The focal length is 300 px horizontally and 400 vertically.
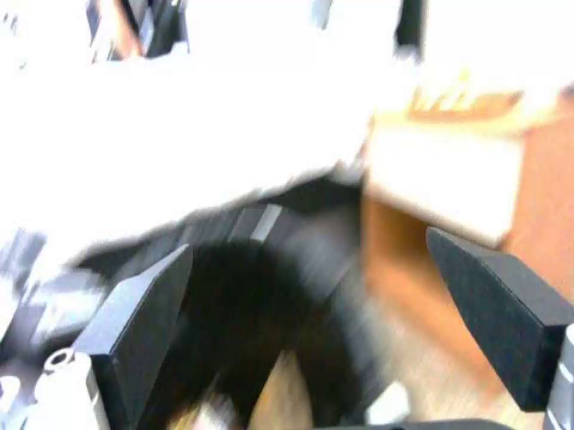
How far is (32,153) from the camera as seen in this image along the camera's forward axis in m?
0.535

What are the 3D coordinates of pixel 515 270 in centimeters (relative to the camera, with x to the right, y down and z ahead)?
(7.1, 1.4, 9.0)

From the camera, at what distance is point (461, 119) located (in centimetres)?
57.6

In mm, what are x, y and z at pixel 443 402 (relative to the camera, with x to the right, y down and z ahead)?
(336, 308, 626)

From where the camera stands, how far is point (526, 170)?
0.510 metres

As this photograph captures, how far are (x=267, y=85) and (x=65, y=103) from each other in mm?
404

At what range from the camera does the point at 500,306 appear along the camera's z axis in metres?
0.086

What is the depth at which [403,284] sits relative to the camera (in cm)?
84.5

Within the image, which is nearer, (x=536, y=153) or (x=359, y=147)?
(x=536, y=153)

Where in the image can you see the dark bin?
[250, 298]

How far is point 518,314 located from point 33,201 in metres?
0.712

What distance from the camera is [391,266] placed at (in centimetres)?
92.1

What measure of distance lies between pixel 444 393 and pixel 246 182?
0.574 m

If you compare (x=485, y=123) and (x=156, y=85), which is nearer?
(x=485, y=123)

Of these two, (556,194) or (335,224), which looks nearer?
(556,194)

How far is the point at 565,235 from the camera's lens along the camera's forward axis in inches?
24.42

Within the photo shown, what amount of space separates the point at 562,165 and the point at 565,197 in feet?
0.206

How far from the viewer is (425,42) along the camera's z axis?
38.41 inches
